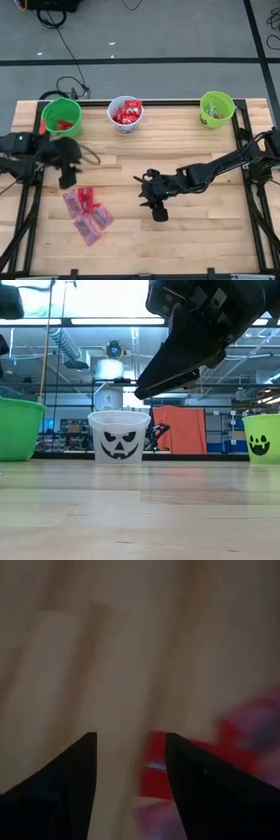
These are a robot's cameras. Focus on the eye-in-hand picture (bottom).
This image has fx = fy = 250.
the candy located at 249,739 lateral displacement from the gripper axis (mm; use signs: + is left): -132
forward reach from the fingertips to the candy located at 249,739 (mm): 134
